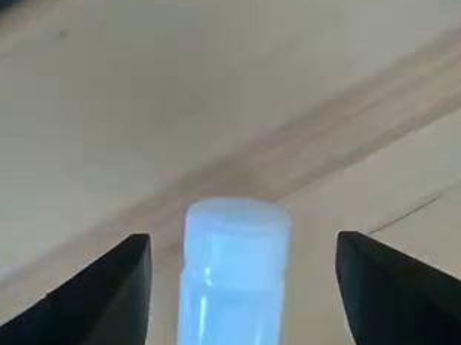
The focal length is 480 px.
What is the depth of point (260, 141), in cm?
16.0
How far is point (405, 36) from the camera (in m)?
0.152
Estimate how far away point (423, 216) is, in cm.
17.0
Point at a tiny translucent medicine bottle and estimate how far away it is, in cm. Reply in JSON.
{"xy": [226, 317], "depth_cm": 14.3}
